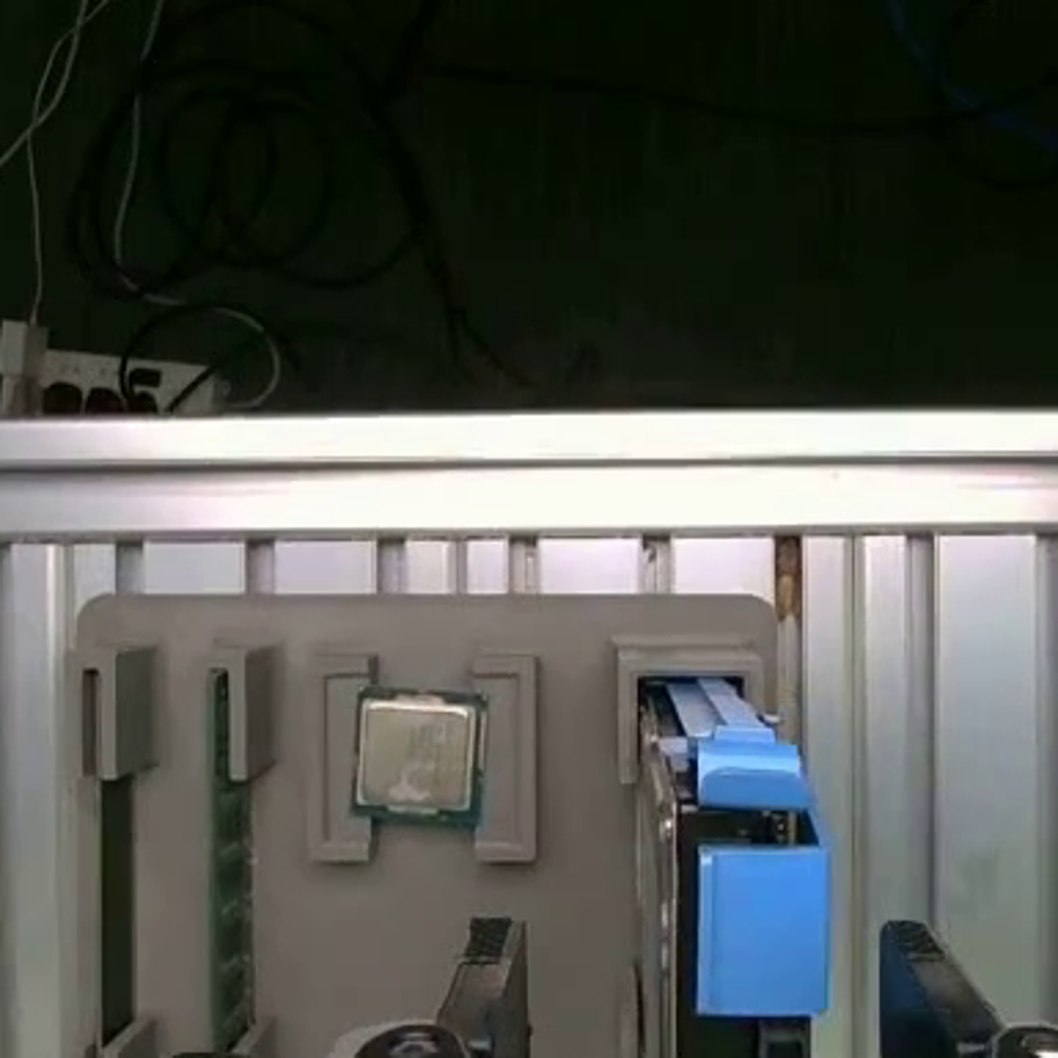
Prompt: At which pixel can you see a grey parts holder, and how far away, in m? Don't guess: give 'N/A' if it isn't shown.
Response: 581,649, 0.320 metres

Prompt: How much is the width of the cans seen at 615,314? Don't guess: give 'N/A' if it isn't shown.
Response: N/A

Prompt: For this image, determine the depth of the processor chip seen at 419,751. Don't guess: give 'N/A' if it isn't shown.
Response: 0.307 metres

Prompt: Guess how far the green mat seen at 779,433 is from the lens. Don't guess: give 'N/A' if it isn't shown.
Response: N/A

